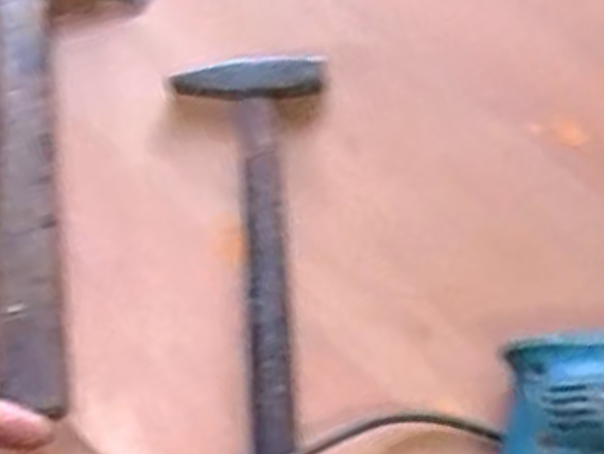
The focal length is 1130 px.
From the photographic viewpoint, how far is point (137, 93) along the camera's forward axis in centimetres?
66.8

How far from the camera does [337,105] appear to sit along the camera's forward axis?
0.665 m

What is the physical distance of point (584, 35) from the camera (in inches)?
26.46

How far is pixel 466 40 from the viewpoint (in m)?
0.674

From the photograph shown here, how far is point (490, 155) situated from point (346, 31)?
114mm

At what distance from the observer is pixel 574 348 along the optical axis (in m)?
0.572

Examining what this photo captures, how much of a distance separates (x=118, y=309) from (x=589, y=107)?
0.297 metres

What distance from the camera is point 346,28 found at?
677mm

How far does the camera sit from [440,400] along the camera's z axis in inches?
24.72

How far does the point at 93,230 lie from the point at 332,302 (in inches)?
5.64

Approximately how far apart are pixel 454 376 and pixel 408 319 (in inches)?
1.59

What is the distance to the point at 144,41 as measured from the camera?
0.679 m

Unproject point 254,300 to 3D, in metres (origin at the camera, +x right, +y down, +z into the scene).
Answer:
(-0.026, 0.040, 0.625)

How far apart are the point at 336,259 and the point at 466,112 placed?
0.388 feet

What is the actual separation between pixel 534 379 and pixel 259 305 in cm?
15.3

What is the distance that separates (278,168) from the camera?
65.4 cm

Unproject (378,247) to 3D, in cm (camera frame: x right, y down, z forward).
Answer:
(4.4, 1.2, 64.3)

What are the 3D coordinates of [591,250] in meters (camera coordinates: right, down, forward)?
(0.166, 0.014, 0.644)
